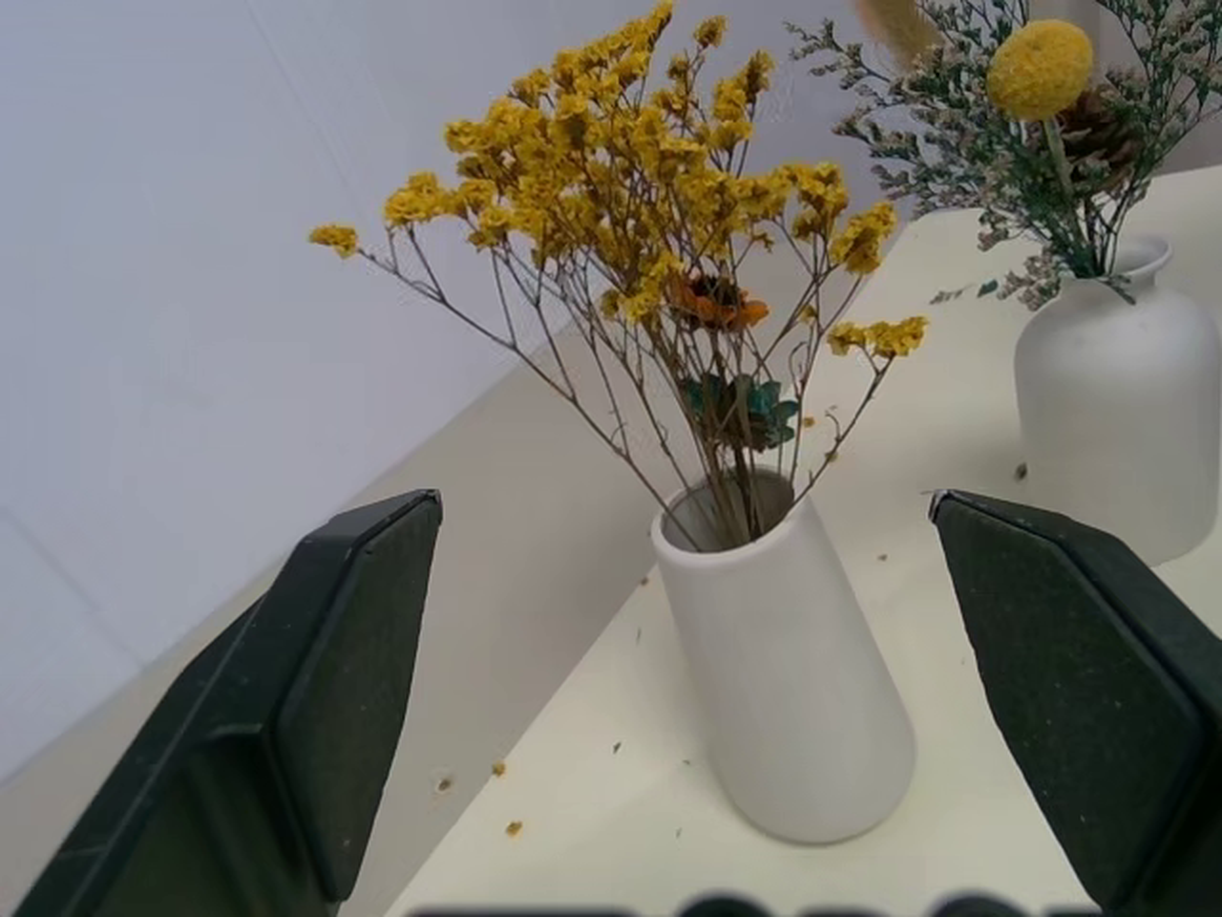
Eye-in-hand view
### How far away from the viewer does the yellow ball bloom at (1041, 65) sit? In cm, please. Round it. Write numbers in words.
Twenty-three centimetres.

### narrower than 10 centimetres, the tall vase at (812, 744)? Yes or no?
Yes.

